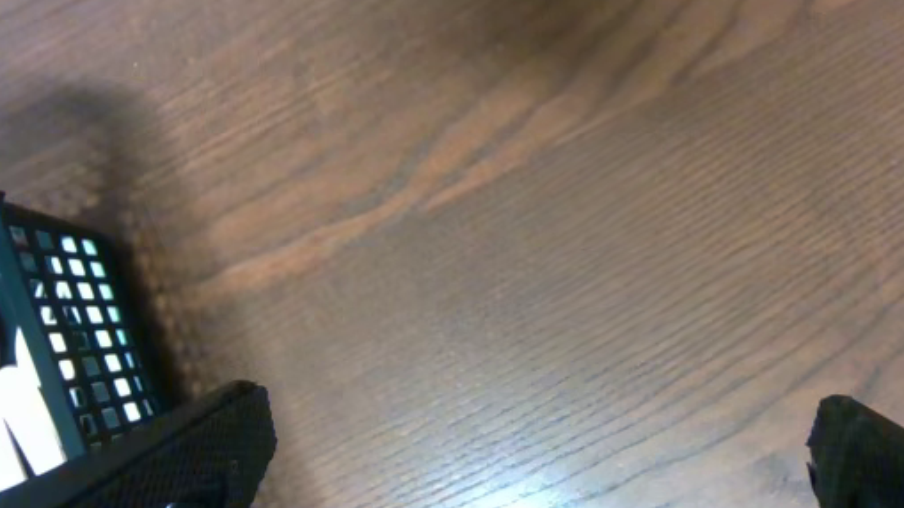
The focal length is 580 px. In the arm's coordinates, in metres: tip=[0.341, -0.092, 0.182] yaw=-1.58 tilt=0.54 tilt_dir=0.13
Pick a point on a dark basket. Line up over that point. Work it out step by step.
Dark basket: at (50, 286)
Going straight down, the gripper lands at: (569, 334)
Offset right in the picture ≈ -0.221 m
Offset up in the picture ≈ 0.022 m
Picture right, in the arm's axes = (cos(yaw), sin(yaw)) = (cos(-1.58), sin(-1.58)) = (-0.009, -1.000)
Picture up, in the arm's axes = (-sin(yaw), cos(yaw)) = (1.000, -0.009)
Move = offset right · picture right + offset up · picture up = -0.221 · (-0.009, -1.000) + 0.022 · (1.000, -0.009) = (0.024, 0.221) m
Goal = tip + move = (0.341, -0.092) + (0.024, 0.221) = (0.365, 0.129) m
Length of the move = √(0.024² + 0.221²) = 0.222 m
Lined up before moving (within 0.02 m)? 0.222 ≥ 0.02, so no
